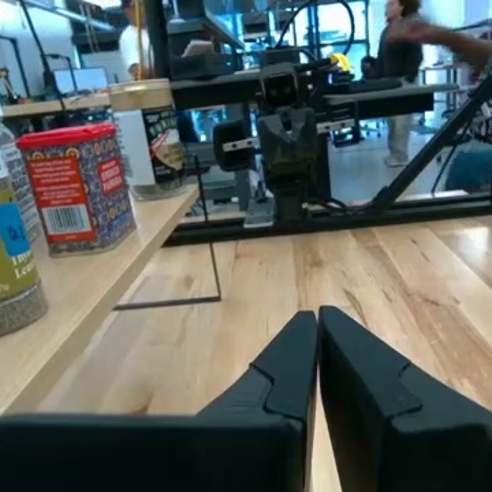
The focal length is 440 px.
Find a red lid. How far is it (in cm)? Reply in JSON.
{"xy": [73, 135], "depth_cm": 28.6}
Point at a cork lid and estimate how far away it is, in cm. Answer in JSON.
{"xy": [142, 94], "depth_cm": 43.0}
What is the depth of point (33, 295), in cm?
21.6
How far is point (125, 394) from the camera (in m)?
0.393
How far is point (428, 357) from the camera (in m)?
0.377
